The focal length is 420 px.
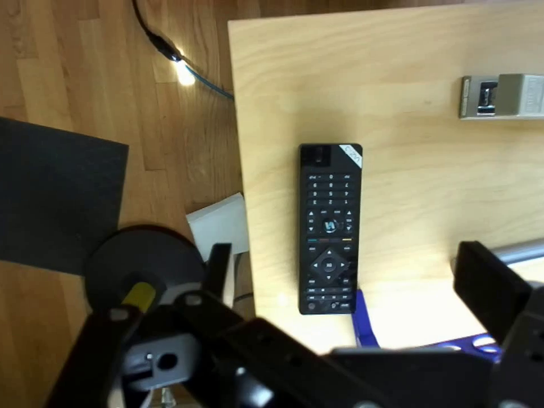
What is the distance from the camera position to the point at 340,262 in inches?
14.88

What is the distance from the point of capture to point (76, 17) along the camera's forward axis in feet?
3.405

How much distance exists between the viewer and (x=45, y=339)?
1249 millimetres

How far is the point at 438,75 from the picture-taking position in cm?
37.1

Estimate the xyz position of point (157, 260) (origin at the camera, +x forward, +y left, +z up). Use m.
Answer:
(1.141, 0.314, -0.157)

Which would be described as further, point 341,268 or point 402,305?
point 402,305

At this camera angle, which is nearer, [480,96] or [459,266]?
[459,266]

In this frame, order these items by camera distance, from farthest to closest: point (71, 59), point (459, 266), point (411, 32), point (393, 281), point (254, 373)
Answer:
point (71, 59) → point (393, 281) → point (411, 32) → point (459, 266) → point (254, 373)

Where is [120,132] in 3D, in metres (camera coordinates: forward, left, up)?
(1.106, 0.402, 0.189)

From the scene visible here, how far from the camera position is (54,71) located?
3.504ft

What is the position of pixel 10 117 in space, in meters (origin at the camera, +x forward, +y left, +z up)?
(1.095, 0.690, 0.228)

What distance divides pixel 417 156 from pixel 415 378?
0.329 m

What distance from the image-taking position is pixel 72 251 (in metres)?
1.175

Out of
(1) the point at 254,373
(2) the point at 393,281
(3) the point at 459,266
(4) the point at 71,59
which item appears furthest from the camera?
(4) the point at 71,59

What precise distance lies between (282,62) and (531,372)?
32.3 cm

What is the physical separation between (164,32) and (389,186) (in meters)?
0.867

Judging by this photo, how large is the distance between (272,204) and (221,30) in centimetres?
80.2

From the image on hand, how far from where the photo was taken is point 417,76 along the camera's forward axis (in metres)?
0.371

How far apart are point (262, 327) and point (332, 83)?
0.310 metres

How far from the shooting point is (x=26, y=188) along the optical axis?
1138 millimetres

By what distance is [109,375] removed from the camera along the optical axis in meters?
0.086

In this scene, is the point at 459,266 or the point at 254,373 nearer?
the point at 254,373

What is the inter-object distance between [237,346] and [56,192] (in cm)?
120.3
